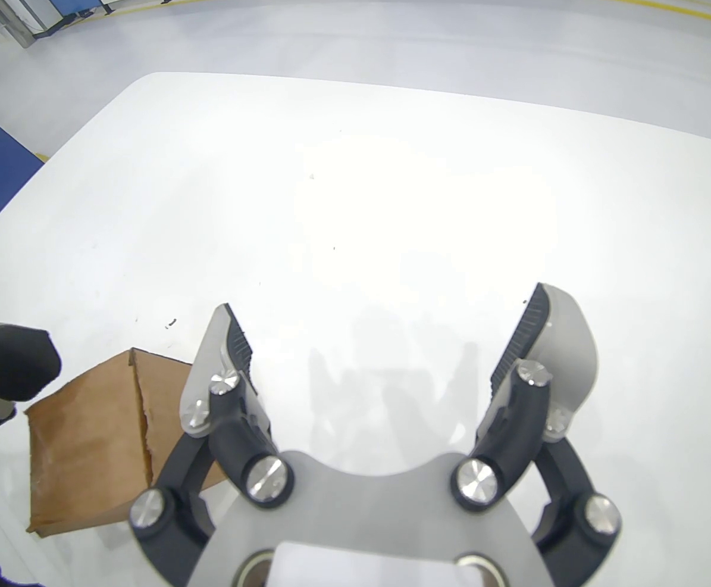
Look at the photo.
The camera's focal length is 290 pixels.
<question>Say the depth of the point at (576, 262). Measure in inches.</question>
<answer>8.8 in</answer>
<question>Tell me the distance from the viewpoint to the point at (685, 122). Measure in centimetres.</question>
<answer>104.8 cm</answer>
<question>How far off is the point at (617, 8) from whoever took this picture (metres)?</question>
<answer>1.493 m</answer>
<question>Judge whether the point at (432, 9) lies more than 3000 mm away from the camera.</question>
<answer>no</answer>
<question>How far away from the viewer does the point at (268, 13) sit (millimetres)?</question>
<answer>2362 mm</answer>
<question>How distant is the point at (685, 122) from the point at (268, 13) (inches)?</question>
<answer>121.2 in</answer>
